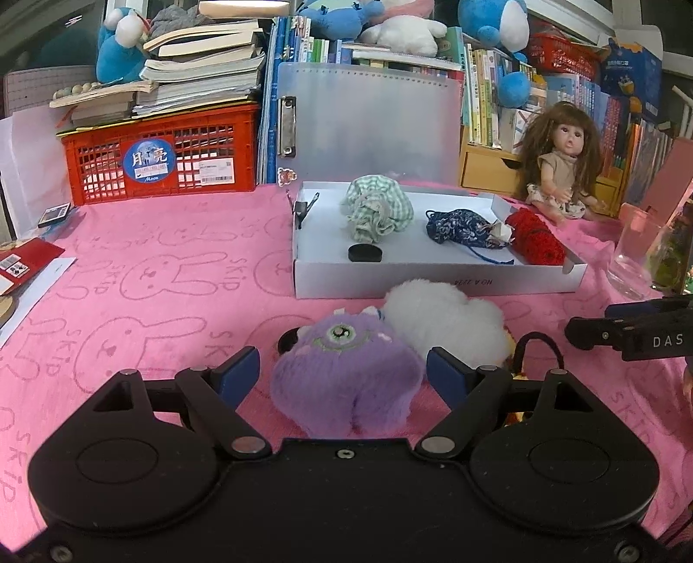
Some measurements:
Find the depth of the red crate at pixel (x=160, y=155). Roughly is fine.
45 cm

Tell me how much more distant point (x=244, y=22) is than the purple plush at pixel (x=346, y=380). Roughly is fine.
22 cm

How far are point (x=244, y=22) and the red crate at pixel (x=160, y=155) from each other? Roughly is fine.
26 cm

If I'm looking through this camera, how far away is the pink-clothed desk at pixel (x=151, y=269)? Roughly is fine.
28 cm

the depth at point (x=467, y=171)? Roughly is fine.
56 cm

Can you estimate how far the pink-clothed desk at pixel (x=151, y=269) is from the purple plush at pixel (x=346, y=380)? Roughly is fine.
24 cm

